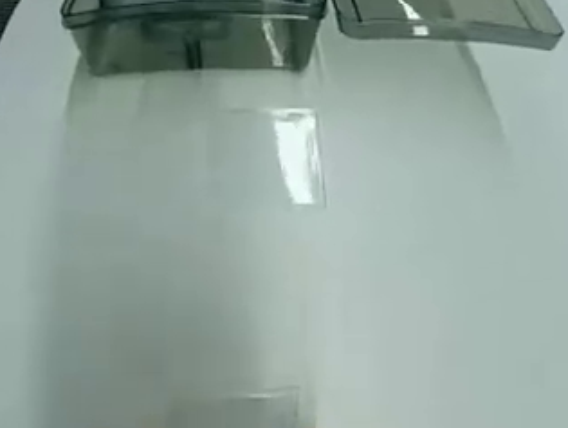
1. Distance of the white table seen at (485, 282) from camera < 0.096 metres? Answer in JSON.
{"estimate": false}
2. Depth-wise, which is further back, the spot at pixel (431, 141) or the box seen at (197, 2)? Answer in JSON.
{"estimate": "spot at pixel (431, 141)"}
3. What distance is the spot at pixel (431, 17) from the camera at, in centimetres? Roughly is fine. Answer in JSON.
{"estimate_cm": 15}
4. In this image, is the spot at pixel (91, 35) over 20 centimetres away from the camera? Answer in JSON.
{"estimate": false}
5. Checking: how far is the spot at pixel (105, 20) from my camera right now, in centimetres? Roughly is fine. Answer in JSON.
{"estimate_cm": 13}
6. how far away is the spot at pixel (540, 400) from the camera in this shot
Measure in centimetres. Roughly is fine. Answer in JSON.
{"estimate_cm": 15}
